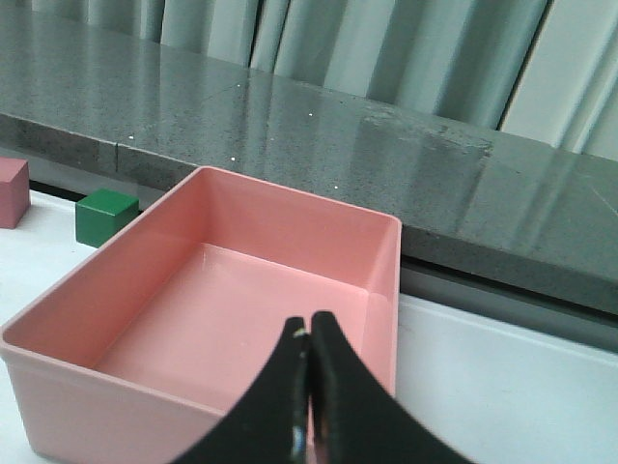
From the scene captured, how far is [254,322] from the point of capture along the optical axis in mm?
476

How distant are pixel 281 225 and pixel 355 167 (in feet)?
0.60

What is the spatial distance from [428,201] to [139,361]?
391 mm

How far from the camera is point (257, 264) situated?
56.6 centimetres

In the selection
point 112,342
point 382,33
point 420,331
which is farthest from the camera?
point 382,33

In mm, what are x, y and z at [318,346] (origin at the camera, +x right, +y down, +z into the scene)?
(1, 25, 95)

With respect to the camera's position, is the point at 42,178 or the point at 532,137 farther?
the point at 532,137

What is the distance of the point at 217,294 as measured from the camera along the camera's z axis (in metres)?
0.50

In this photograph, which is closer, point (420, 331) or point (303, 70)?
point (420, 331)

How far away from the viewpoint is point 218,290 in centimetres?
50.9

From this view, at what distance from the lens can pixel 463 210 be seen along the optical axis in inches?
23.95

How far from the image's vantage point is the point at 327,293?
545 mm

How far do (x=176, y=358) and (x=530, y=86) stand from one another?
0.86 meters

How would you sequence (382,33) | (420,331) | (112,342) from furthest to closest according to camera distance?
(382,33)
(420,331)
(112,342)

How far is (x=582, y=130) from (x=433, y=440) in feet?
3.45

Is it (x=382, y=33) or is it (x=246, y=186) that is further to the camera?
(x=382, y=33)

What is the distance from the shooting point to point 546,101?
3.124ft

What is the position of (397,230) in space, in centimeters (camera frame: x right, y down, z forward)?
(9.1, 0.9, 50.7)

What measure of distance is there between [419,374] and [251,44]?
2.599 ft

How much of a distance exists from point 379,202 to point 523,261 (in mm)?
174

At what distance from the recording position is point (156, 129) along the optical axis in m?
0.64

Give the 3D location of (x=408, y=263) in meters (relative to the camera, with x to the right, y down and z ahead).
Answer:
(0.116, 0.050, 0.571)

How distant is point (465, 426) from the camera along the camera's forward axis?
0.42 metres
